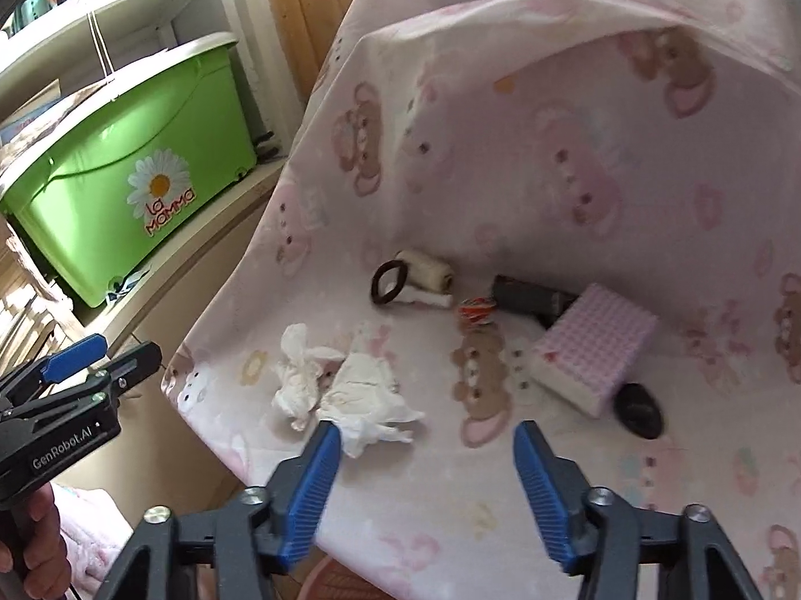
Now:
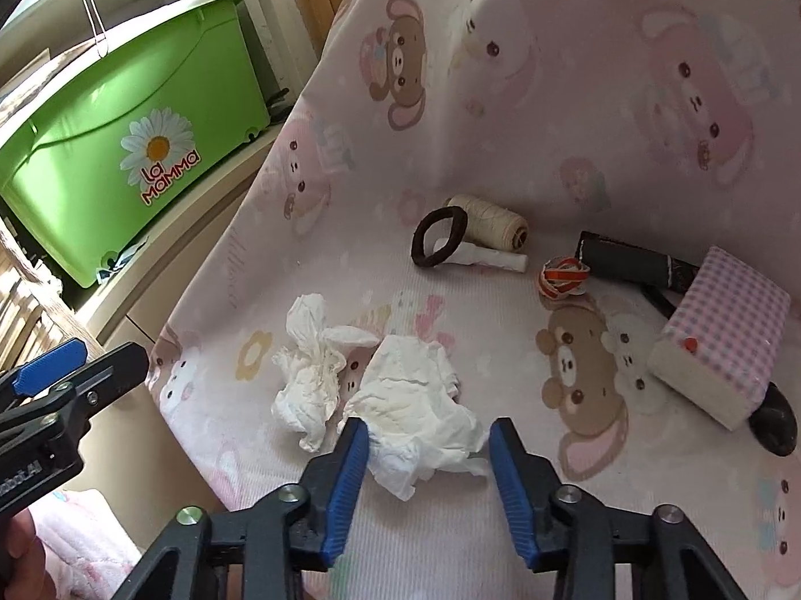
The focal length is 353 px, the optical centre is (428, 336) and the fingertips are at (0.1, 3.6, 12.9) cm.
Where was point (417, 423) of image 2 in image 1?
[367, 408]
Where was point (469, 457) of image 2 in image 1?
[399, 431]
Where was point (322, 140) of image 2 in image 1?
[304, 202]
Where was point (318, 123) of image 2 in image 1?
[301, 187]
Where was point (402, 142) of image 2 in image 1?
[365, 205]
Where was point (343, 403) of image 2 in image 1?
[321, 398]
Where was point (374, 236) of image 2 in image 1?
[343, 279]
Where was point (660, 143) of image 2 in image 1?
[545, 211]
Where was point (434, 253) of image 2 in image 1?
[385, 294]
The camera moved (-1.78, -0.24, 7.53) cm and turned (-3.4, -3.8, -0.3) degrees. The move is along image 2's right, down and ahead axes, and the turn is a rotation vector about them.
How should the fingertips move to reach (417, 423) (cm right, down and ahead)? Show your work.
Same point in image 1: (367, 408)
Lens distortion: small
With the camera's turn undone = (367, 408) rotated by (3.4, 3.8, 0.3) degrees = (391, 386)
Disparity in y = 386 - 423 = -37 px
Pixels from centre = 386 - 336 = 50 px
Depth = (focal length × move down - pixels from centre × move ahead) / disparity = (353 × (-0.24) - 50 × 7.53) / (-37) = (-84.72 - 376.5) / (-37) = -461.22 / (-37) = 12.5 cm
Right of the camera = (x - centre x) × depth / focal length = (417 - 428) × 12.5 / 353 = -0.4 cm
Down from the camera = (y - centre y) × depth / focal length = (423 - 336) × 12.5 / 353 = 3.1 cm
From the fingertips = (right, down, depth) - fingertips = (-0.4, 3.1, 12.5) - (0.1, 3.6, 12.9) = (-0.5, -0.5, -0.4) cm
Is that point where the fingertips would close? yes
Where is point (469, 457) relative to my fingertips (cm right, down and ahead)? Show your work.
Same point in image 1: (399, 431)
Lens distortion: small
With the camera's turn undone = (399, 431) rotated by (3.4, 3.8, 0.3) degrees = (422, 408)
Disparity in y = 408 - 457 = -49 px
Pixels from centre = 408 - 336 = 72 px
Depth = (focal length × move down - pixels from centre × move ahead) / disparity = (353 × (-0.24) - 72 × 7.53) / (-49) = (-84.72 - 542.16) / (-49) = -626.88 / (-49) = 12.8 cm
Right of the camera ≈ 1.5 cm
Down from the camera ≈ 4.6 cm
From the fingertips = (right, down, depth) - fingertips = (1.5, 4.6, 12.8) - (0.1, 3.6, 12.9) = (1.4, 1.0, -0.1) cm
Is that point where the fingertips would close? yes
